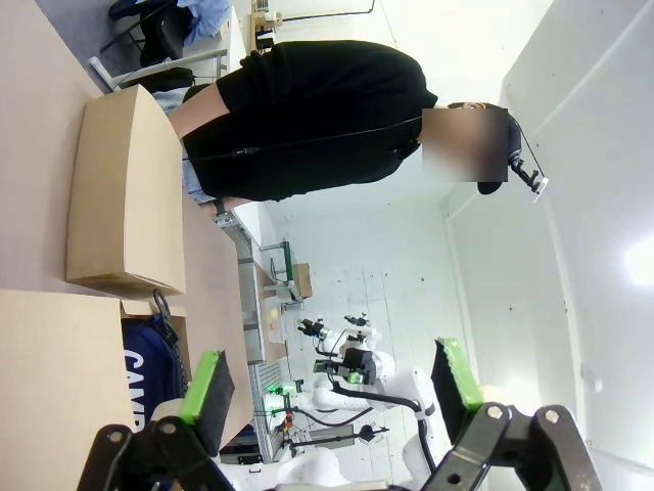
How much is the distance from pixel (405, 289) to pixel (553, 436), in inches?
about 146.1 inches

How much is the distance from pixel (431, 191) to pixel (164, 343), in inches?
about 144.1 inches

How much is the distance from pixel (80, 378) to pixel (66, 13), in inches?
about 69.0 inches

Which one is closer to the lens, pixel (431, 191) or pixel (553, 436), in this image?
pixel (553, 436)

